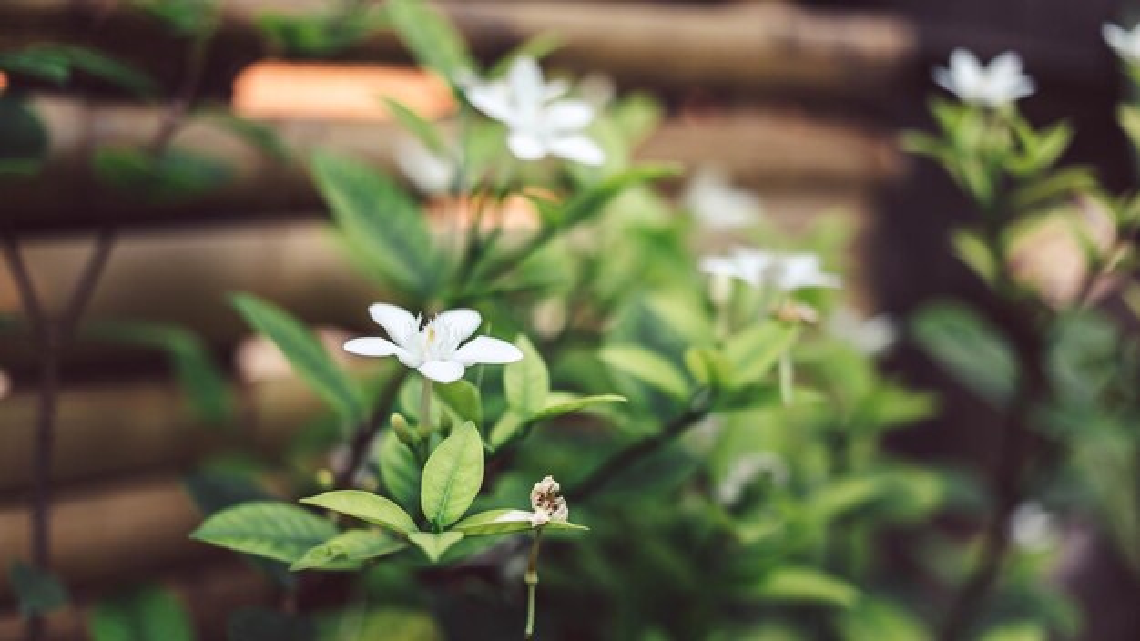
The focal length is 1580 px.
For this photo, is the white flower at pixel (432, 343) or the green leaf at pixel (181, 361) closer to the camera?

The white flower.

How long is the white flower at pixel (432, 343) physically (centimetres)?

3.5 cm.

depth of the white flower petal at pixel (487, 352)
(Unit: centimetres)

31.4 cm.

